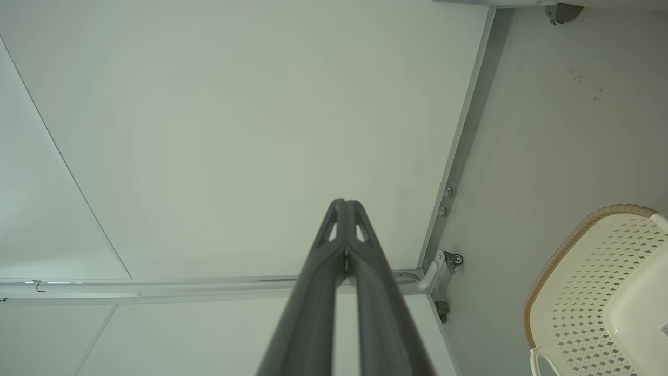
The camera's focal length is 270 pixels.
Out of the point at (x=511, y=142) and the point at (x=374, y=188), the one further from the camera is the point at (x=374, y=188).
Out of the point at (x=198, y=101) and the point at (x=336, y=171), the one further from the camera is the point at (x=336, y=171).
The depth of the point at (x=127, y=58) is 24.4in.
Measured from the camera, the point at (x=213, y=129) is 28.7in away.
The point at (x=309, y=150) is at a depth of 30.9in.
